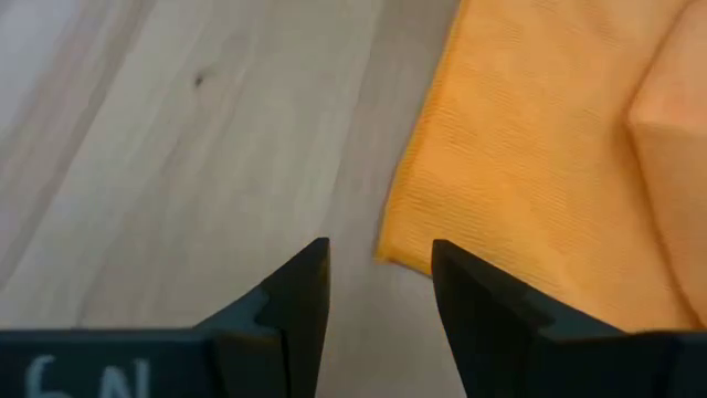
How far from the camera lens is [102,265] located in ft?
0.393

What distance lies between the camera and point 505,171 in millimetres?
151

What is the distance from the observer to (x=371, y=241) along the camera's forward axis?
13.7 cm

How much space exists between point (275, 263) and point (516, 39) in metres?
0.151

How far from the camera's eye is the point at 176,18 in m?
0.146

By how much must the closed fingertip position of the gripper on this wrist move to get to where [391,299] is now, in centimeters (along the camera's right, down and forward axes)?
(0.4, 1.8, 2.4)

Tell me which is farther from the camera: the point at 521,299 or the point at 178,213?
the point at 178,213

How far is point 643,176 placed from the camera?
16.3cm

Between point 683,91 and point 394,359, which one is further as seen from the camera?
point 683,91

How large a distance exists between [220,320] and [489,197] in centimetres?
11.8

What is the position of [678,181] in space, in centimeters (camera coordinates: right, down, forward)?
(14.0, -0.8, 15.2)

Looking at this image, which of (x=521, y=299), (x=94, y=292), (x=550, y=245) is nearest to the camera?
(x=521, y=299)

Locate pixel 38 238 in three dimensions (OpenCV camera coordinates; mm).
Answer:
(-105, 13, 119)

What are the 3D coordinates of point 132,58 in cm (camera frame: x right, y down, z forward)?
(-8.7, -5.6, 13.9)

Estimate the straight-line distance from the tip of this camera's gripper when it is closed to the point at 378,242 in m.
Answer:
0.029

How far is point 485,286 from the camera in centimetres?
7.6

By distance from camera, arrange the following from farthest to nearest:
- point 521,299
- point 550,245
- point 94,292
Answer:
point 550,245 → point 94,292 → point 521,299

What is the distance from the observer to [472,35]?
0.167m

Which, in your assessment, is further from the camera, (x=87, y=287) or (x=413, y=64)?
(x=413, y=64)

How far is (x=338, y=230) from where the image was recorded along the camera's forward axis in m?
0.136

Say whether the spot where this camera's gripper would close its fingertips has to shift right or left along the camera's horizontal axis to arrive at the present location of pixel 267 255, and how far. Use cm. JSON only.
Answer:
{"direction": "left", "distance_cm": 4.1}

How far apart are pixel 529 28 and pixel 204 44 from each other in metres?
0.150

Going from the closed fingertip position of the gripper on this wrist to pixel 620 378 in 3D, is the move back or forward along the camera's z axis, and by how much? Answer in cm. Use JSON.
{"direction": "back", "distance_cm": 6.6}

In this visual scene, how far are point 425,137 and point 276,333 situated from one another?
0.112m

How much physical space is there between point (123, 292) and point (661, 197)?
21.8 cm

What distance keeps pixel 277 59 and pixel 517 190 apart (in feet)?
0.376

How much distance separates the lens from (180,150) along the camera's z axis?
0.134 metres
